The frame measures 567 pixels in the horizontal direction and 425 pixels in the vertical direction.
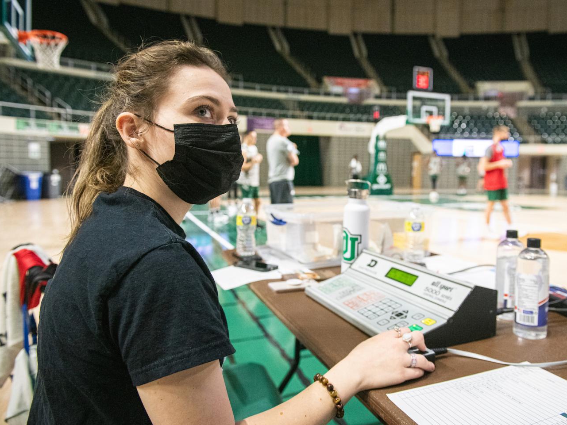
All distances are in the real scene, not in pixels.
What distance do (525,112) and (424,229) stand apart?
20.2 meters

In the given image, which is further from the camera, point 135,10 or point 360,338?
point 135,10

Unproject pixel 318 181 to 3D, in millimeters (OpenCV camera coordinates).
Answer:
(1700, -1467, 19095)

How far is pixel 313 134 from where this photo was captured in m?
17.2

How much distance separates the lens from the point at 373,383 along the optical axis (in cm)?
69

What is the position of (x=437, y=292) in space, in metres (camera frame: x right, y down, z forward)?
(0.35, 0.18, 0.91)

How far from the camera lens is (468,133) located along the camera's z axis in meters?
17.6

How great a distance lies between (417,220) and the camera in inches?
67.9

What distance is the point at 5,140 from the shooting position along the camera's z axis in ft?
36.6

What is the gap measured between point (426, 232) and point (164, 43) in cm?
146

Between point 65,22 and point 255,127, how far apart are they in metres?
8.36

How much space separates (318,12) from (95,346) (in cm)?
1923

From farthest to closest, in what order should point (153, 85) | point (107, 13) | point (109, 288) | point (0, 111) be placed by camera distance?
point (107, 13)
point (0, 111)
point (153, 85)
point (109, 288)

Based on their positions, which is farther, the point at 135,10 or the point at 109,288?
the point at 135,10

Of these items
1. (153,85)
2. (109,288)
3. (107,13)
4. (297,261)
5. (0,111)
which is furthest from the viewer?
(107,13)

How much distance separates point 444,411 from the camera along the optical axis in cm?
62

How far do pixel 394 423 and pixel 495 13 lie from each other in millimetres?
21224

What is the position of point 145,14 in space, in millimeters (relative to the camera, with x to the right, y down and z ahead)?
(-5686, -8172, 16418)

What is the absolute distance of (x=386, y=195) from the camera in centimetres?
1056

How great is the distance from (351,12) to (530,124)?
960cm

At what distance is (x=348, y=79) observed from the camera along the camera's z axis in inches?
755

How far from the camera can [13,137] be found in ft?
37.1

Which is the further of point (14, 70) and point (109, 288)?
point (14, 70)
